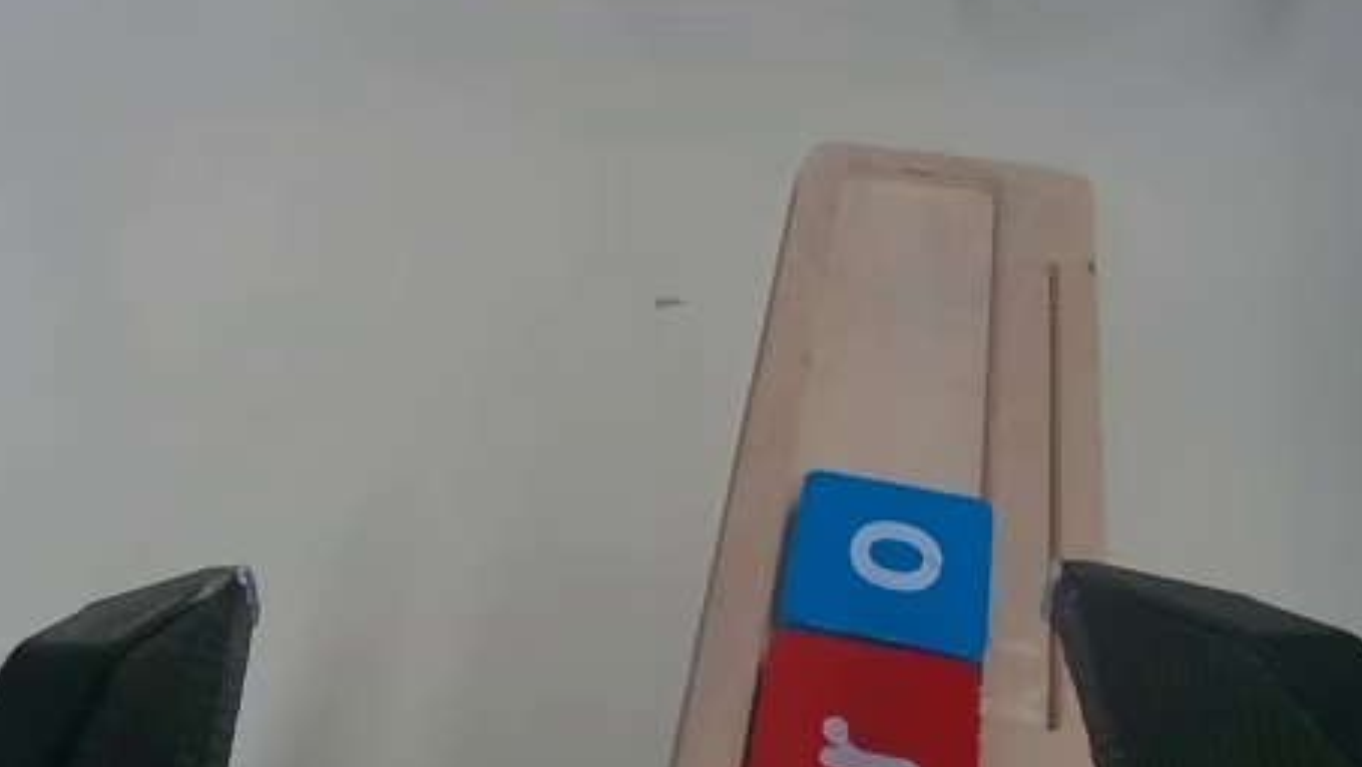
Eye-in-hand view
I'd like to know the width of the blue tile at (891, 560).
approx. 0.031 meters

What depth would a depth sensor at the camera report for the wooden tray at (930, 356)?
approx. 0.221 meters

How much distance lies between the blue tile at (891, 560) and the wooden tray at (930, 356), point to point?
approx. 0.055 meters

